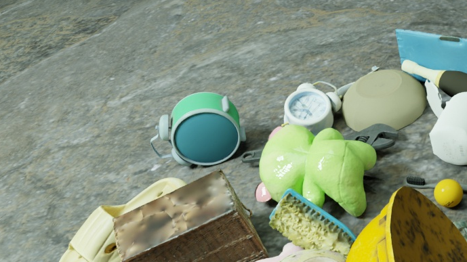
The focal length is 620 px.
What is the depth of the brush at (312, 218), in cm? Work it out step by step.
Opposite edges: (276, 205), (348, 253)
Real span across the line of sight ≈ 11.9 cm
Span in pixels = sqrt((348 - 276)^2 + (253 - 205)^2) = 87 px
Distance = focal length * real span / span in pixels = 620 * 11.9 / 87 = 84.8 cm
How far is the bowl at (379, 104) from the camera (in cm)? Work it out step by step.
Opposite edges: (343, 100), (426, 100)
Real span across the line of sight ≈ 14.7 cm
Span in pixels = 426 - 343 = 83 px
Distance = focal length * real span / span in pixels = 620 * 14.7 / 83 = 109.8 cm
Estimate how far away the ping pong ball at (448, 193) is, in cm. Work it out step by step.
Opposite edges: (433, 193), (463, 193)
Real span across the line of sight ≈ 4.3 cm
Span in pixels = 463 - 433 = 30 px
Distance = focal length * real span / span in pixels = 620 * 4.3 / 30 = 88.9 cm
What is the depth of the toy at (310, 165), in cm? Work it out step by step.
Opposite edges: (264, 145), (373, 166)
Real span across the line of sight ≈ 17.0 cm
Span in pixels = sqrt((373 - 264)^2 + (166 - 145)^2) = 111 px
Distance = focal length * real span / span in pixels = 620 * 17.0 / 111 = 95.0 cm
